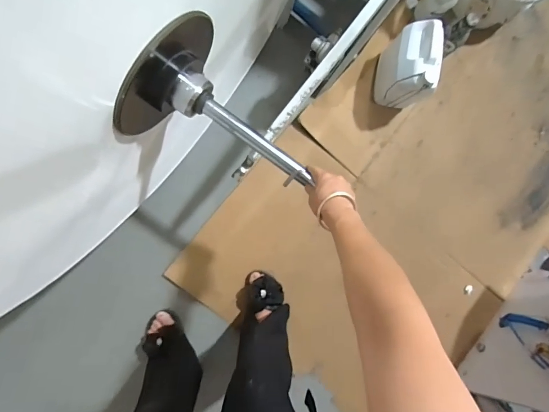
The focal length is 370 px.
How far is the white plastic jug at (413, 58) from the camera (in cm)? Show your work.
Edges: (408, 23), (408, 106)
Physical span ≈ 24.1 cm
Apparent span = 106 - 23 = 83 px
Distance from the camera = focal length × physical span / apparent span = 370 × 24.1 / 83 = 107.4 cm
